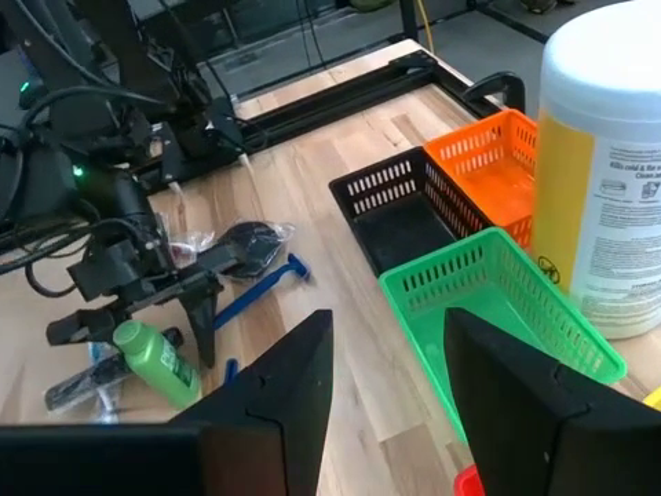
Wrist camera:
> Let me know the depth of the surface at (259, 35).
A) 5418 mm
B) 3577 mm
B
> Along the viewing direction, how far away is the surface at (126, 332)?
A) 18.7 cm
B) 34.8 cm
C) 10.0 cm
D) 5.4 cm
B
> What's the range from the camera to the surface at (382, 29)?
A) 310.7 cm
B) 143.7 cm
A
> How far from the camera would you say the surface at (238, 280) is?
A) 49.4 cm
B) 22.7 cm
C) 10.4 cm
A
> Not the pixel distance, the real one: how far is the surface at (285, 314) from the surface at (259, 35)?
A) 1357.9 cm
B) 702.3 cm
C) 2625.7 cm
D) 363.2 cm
D
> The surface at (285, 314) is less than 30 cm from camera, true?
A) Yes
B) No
B
